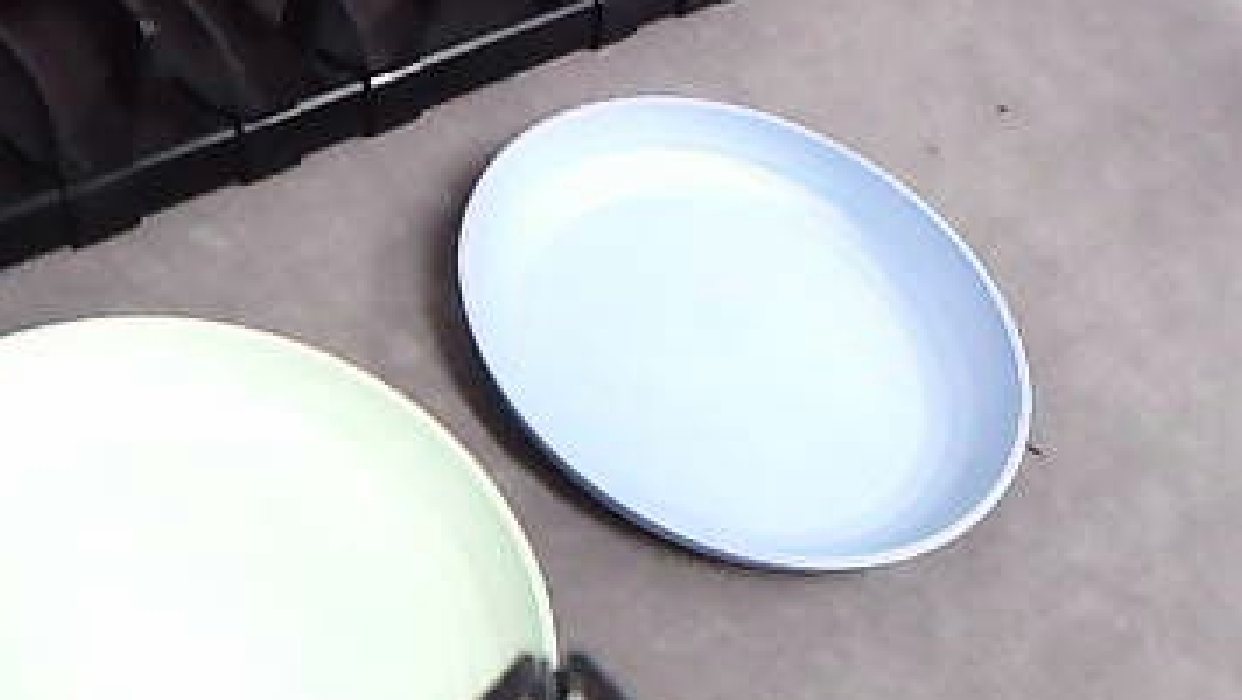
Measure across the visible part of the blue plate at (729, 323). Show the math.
Actual size ≈ 20.1 cm
Edges: (469, 199), (1013, 472)
Size in the image = sqrt((1013 - 469)^2 + (472 - 199)^2) = 609 px
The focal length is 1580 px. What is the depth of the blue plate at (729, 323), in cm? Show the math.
Depth = focal length * actual size / size in the image = 1580 * 20.1 / 609 = 52.1 cm
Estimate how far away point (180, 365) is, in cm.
45.4
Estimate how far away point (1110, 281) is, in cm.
62.2
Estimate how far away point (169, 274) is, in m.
0.499
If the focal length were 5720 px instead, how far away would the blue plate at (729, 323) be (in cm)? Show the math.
Depth = focal length * actual size / size in the image = 5720 * 20.1 / 609 = 188.8 cm
